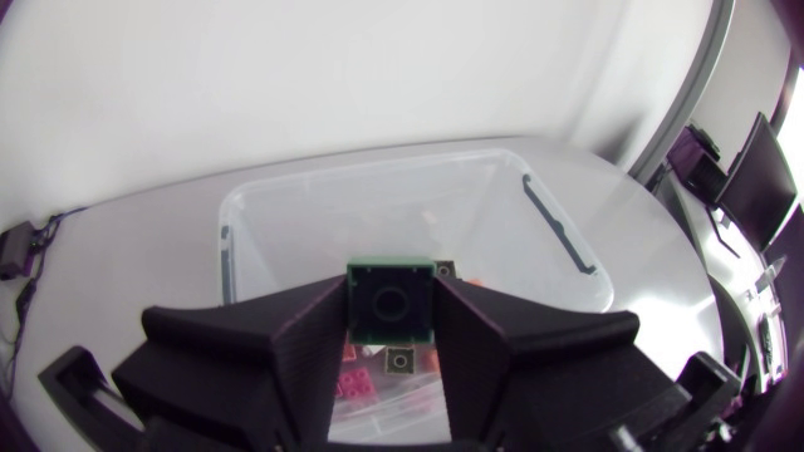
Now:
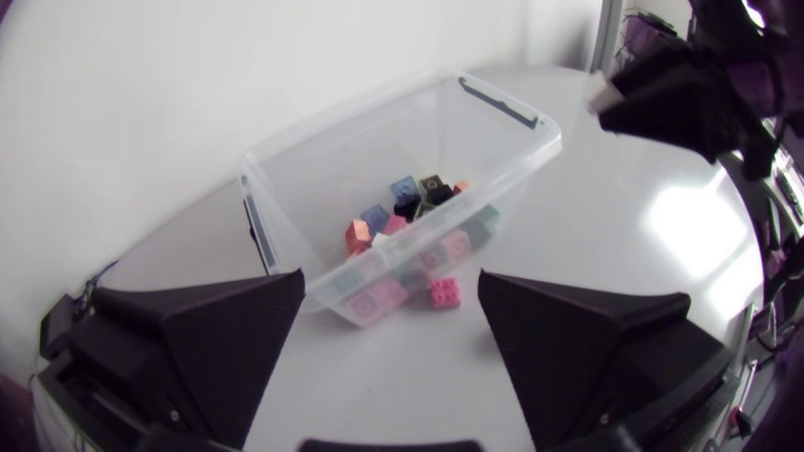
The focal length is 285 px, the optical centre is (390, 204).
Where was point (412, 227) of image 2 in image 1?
[423, 408]
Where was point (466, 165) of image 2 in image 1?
[488, 263]
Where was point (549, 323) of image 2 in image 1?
on the gripper
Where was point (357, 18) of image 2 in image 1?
[424, 40]
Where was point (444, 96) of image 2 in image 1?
[499, 184]
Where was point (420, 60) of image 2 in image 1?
[470, 108]
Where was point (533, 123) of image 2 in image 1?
[587, 271]
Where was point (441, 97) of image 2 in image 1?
[495, 184]
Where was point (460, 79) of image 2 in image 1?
[524, 177]
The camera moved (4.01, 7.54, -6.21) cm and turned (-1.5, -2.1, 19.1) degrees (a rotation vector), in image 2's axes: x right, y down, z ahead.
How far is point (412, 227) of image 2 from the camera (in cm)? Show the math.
Match in image 1: (423, 408)
Lens distortion: too large to triangulate
Estimated depth ≈ 18.3 cm
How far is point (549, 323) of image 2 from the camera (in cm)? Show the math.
Match in image 1: it moves with the camera, so can't triangulate
Estimated depth ≈ 6.2 cm
